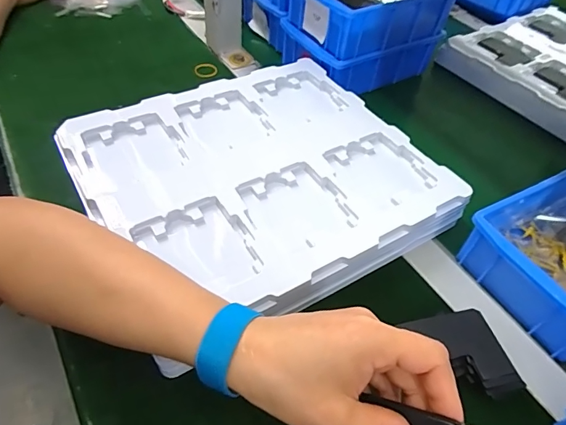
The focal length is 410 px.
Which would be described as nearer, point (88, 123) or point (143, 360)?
point (143, 360)

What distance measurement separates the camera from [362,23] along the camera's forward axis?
488 millimetres

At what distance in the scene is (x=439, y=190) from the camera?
1.325 feet

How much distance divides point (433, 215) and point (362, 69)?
249 mm

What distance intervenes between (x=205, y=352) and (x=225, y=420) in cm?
9.3

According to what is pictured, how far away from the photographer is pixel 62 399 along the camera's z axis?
3.047 feet

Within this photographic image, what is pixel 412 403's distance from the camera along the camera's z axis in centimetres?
23.2

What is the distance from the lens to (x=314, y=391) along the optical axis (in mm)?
210

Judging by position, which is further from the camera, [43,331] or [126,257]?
[43,331]

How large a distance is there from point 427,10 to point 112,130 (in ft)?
1.38

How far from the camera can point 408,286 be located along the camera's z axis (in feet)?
1.25

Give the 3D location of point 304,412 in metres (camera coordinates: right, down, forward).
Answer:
(0.011, 0.103, 0.210)

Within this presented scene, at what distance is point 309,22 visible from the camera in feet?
1.79

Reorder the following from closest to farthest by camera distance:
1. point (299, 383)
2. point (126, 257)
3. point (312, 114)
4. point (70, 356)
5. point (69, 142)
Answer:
1. point (299, 383)
2. point (126, 257)
3. point (70, 356)
4. point (69, 142)
5. point (312, 114)

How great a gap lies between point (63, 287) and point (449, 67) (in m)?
0.61

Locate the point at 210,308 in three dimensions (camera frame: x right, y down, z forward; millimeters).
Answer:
(-43, 57, 240)

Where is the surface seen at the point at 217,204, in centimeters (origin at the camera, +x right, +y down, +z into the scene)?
(-5.9, -0.7, 37.3)

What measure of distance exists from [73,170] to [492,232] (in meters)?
0.38

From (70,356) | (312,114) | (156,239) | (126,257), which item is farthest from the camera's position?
(312,114)

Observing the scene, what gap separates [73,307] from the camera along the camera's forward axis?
251 mm

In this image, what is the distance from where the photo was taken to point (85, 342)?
0.31m

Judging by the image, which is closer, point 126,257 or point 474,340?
point 126,257

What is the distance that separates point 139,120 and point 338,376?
347 mm
